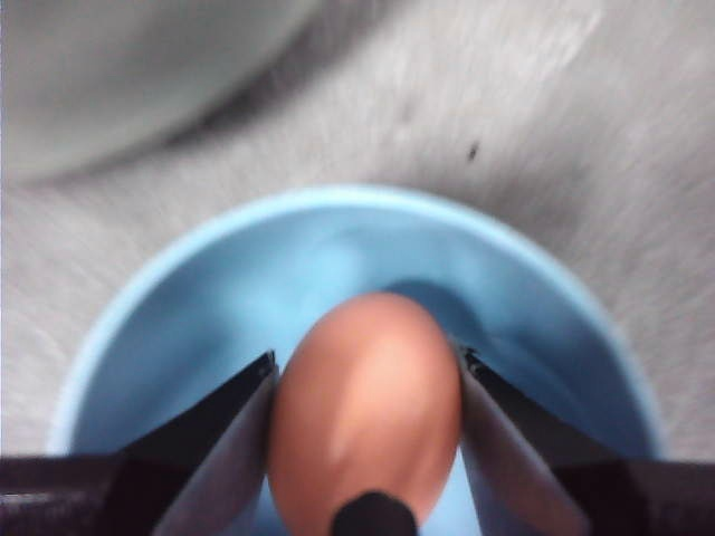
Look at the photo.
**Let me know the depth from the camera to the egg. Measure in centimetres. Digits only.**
9.7

